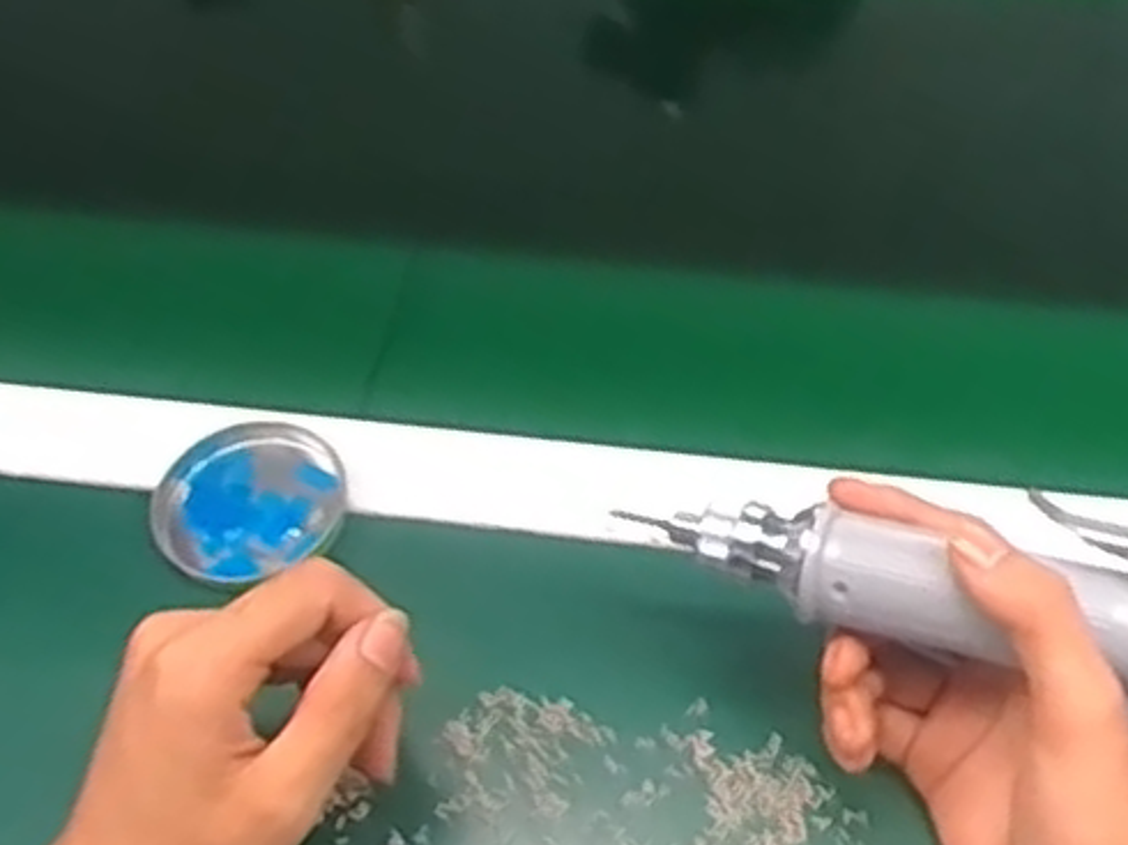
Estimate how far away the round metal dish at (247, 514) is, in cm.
50.6
